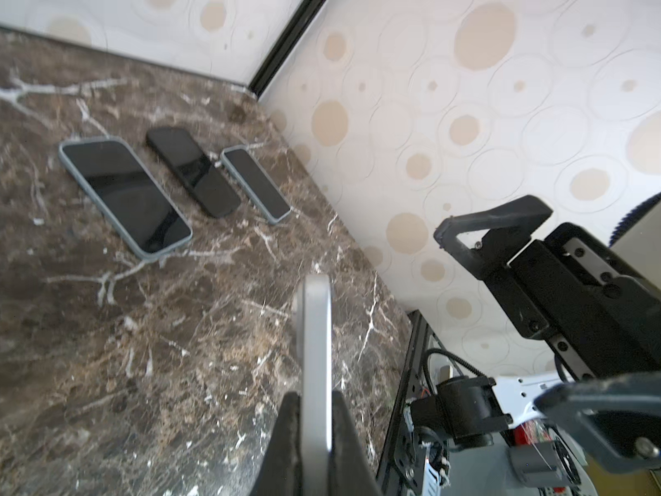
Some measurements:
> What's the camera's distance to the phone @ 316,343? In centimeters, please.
7.7cm
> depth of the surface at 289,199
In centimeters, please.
57.6cm
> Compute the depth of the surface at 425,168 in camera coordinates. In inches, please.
26.5in
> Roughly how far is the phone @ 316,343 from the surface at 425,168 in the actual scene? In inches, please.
26.3in
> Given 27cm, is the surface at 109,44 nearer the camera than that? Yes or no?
no
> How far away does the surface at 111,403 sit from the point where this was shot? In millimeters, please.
221mm
